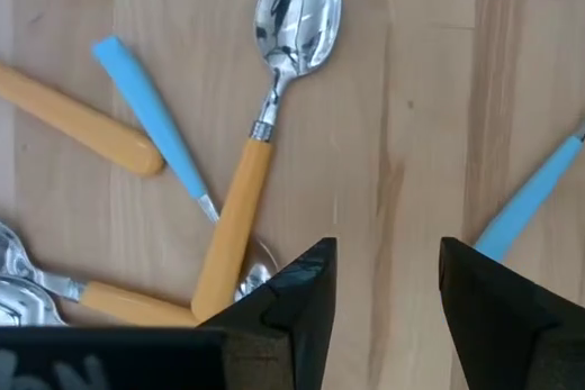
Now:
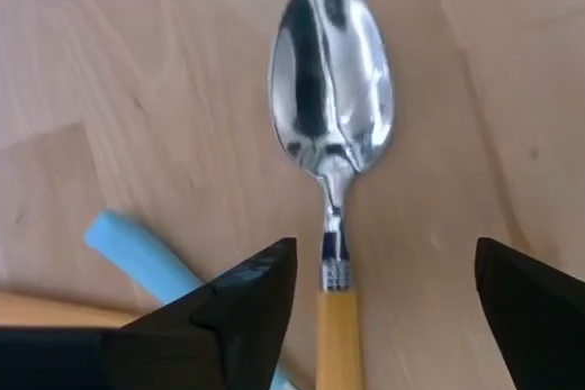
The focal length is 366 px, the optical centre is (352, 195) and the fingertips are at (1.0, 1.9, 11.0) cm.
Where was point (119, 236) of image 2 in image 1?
[119, 58]
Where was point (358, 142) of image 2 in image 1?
[304, 51]
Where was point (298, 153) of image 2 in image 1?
[263, 38]
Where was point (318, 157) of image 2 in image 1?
[275, 48]
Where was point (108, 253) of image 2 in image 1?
[108, 68]
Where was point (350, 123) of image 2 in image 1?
[303, 32]
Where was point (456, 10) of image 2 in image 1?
out of view
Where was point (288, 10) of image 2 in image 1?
out of view
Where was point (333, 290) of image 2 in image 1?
[257, 138]
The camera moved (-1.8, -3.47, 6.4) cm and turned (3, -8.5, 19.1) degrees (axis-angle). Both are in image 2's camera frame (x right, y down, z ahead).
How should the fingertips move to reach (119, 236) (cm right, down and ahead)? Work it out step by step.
In image 1: (119, 58)
Lens distortion: small
Without the rotation = (119, 58) rotated by (-3, 8.5, -19.1) degrees = (166, 156)
Shift in y = 156 − 236 = -80 px
Pixels from centre = 156 − 195 = -39 px
Depth = (focal length × move down − pixels from centre × move ahead) / shift = (366 × (-3.47) − (-39) × 6.4) / (-80) = (-1270.02 − (-249.6)) / (-80) = -1020.42 / (-80) = 12.8 cm
Right of the camera ≈ -8.3 cm
Down from the camera ≈ 1.5 cm
Offset = (right, down, depth) − fingertips = (-8.3, 1.5, 12.8) − (1.0, 1.9, 11.0) = (-9.3, -0.4, 1.8) cm
Between the fingers? no
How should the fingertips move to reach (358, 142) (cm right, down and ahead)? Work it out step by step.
In image 1: (304, 51)
Lens distortion: small
Without the rotation = (304, 51) rotated by (-3, 8.5, -19.1) degrees = (318, 88)
Shift in y = 88 − 142 = -54 px
Pixels from centre = 88 − 195 = -107 px
Depth = (focal length × move down − pixels from centre × move ahead) / shift = (366 × (-3.47) − (-107) × 6.4) / (-54) = (-1270.02 − (-684.8)) / (-54) = -585.22 / (-54) = 10.8 cm
Right of the camera = (x − centre x) × depth / focal length = (358 − 352) × 10.8 / 366 = 0.2 cm
Down from the camera = (y − centre y) × depth / focal length = (142 − 195) × 10.8 / 366 = -1.6 cm
Offset = (right, down, depth) − fingertips = (0.2, -1.6, 10.8) − (1.0, 1.9, 11.0) = (-0.8, -3.5, -0.2) cm
Between the fingers? no
